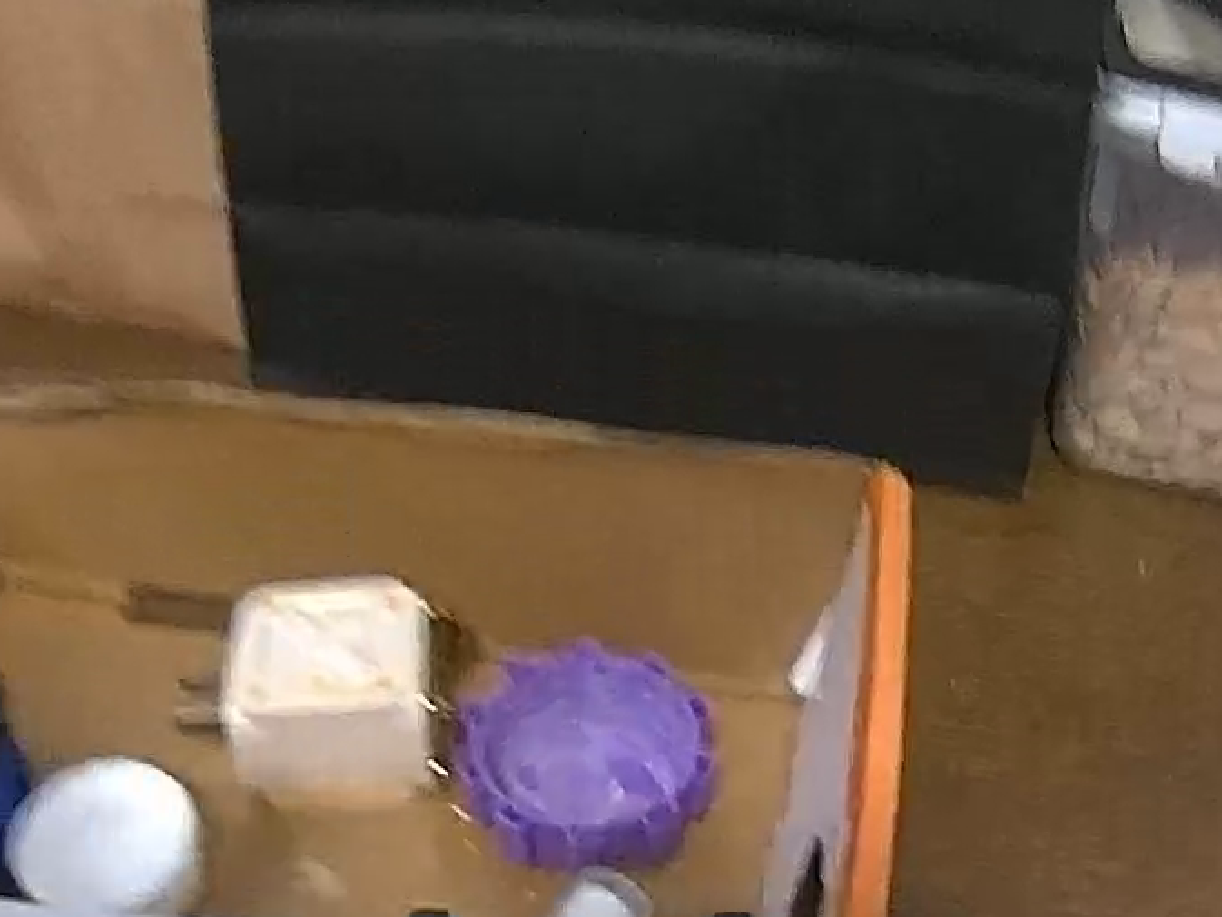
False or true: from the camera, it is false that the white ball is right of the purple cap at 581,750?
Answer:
true
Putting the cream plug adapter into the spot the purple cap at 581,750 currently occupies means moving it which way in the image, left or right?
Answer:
right
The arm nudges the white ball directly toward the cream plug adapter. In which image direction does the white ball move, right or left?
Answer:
right
